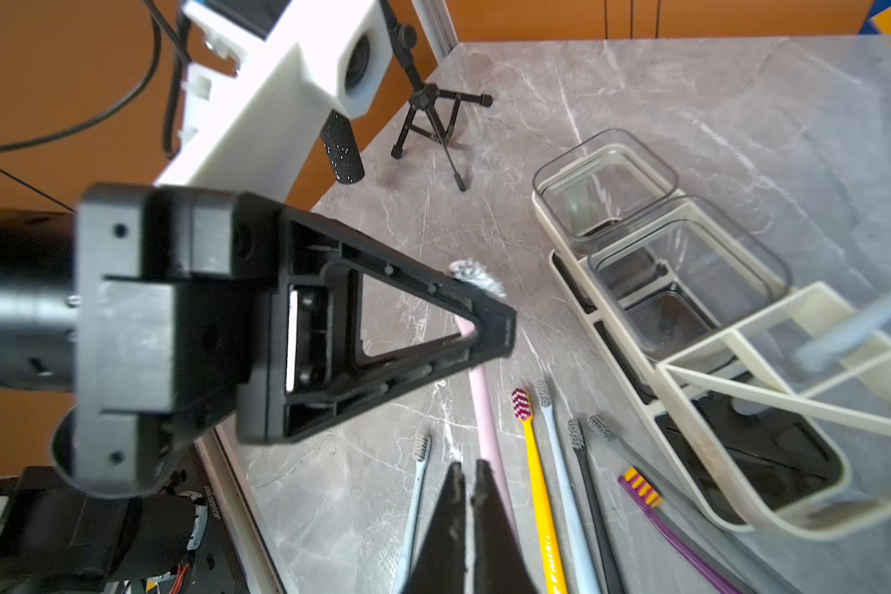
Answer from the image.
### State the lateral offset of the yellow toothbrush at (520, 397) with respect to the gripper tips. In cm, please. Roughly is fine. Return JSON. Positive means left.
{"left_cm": -4}

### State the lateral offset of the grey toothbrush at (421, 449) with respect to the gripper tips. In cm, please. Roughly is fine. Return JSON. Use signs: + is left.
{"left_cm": 4}

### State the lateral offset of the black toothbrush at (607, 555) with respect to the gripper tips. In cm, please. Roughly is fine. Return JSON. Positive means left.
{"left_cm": -9}

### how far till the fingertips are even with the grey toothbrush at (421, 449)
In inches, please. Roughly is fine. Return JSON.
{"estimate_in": 6}

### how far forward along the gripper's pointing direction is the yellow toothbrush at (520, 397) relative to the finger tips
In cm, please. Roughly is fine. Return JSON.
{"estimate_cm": 14}

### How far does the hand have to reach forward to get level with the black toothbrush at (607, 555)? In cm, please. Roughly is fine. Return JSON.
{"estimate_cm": 6}

